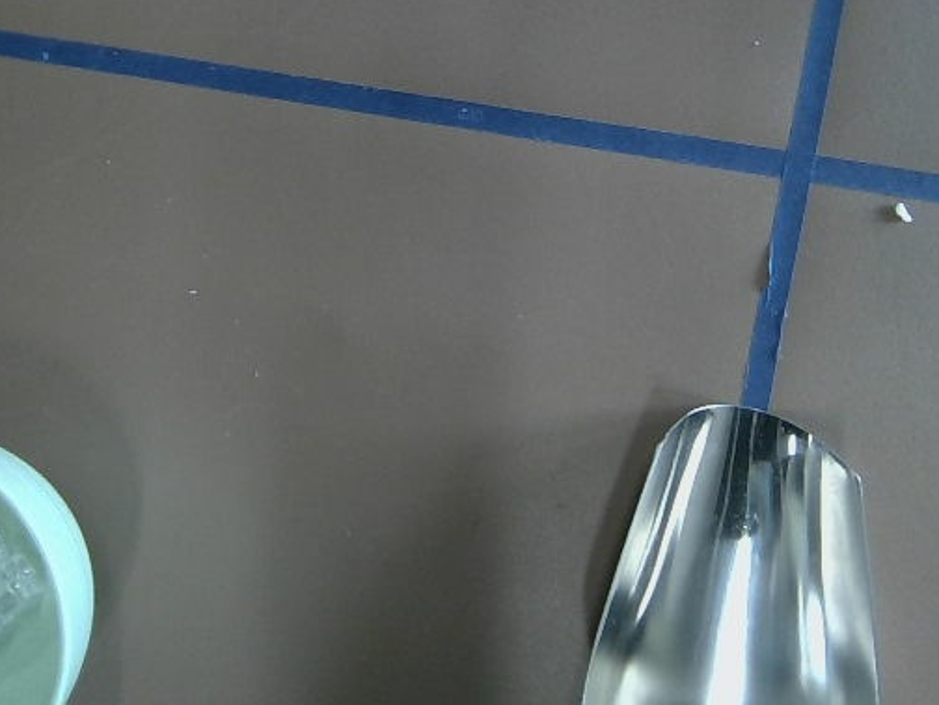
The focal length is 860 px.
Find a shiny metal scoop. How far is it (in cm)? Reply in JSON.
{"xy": [738, 597], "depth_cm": 29.3}
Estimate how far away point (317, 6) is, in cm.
32.4
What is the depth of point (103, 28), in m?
0.331
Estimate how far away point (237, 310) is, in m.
0.330
